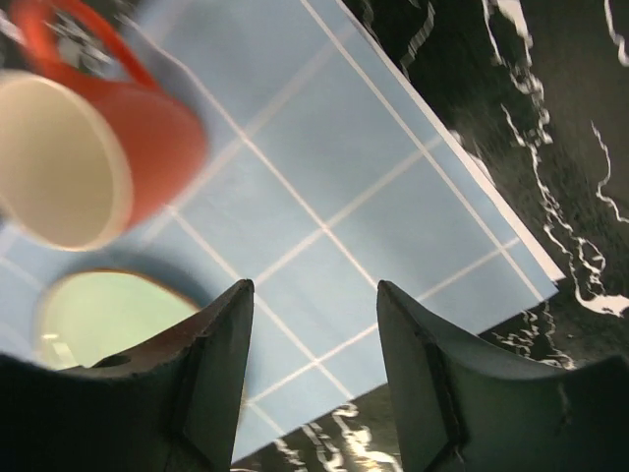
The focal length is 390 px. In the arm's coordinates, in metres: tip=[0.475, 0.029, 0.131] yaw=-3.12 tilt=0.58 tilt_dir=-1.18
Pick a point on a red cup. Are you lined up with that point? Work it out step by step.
Red cup: pixel (99, 151)
Going straight down, the gripper lands at: (356, 212)
Gap right in the picture ≈ -0.100 m
Gap up in the picture ≈ 0.049 m
Picture right, in the arm's axes = (cos(yaw), sin(yaw)) = (cos(-3.12), sin(-3.12)) = (-1.000, -0.022)
Picture up, in the arm's axes = (-sin(yaw), cos(yaw)) = (0.022, -1.000)
Move = gap right × picture right + gap up × picture up = -0.100 × (-1.000, -0.022) + 0.049 × (0.022, -1.000) = (0.101, -0.047) m
New position = tip + move = (0.475, 0.029) + (0.101, -0.047) = (0.576, -0.018) m
Distance to move = √(0.101² + (-0.047)²) = 0.111 m
Lined up (within 0.02 m)? 0.111 ≥ 0.02, so no
